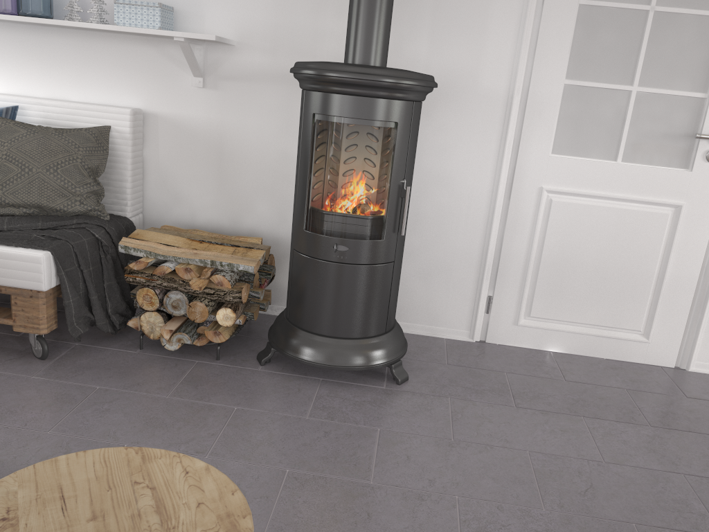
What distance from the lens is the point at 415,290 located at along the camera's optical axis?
115 inches

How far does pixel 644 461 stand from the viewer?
207 centimetres

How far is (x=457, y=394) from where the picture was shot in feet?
7.88

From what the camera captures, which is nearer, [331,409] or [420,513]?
[420,513]

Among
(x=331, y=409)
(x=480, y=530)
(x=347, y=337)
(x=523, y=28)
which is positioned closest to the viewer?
(x=480, y=530)

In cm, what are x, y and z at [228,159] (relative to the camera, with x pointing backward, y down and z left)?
(-284, -49, 59)

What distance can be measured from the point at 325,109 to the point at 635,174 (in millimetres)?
1422

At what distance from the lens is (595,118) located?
264 centimetres

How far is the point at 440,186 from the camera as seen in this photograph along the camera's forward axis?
2767 mm

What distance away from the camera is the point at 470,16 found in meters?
2.57

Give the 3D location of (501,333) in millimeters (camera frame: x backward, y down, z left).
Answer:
(-2927, 322, -701)

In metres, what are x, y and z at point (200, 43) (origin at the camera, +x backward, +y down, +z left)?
(-2.66, -0.96, 0.67)

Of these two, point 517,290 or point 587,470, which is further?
point 517,290

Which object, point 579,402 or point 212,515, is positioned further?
point 579,402

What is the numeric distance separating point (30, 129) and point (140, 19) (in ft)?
2.14

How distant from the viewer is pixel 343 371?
2.50m

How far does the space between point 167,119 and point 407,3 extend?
1.19 metres

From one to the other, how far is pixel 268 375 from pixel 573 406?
3.93ft

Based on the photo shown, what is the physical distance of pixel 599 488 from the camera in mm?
1900

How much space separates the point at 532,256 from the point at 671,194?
0.64 metres

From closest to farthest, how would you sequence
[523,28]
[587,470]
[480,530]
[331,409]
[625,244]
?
1. [480,530]
2. [587,470]
3. [331,409]
4. [523,28]
5. [625,244]

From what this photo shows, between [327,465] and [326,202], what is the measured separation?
0.92m

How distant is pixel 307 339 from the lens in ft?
7.81
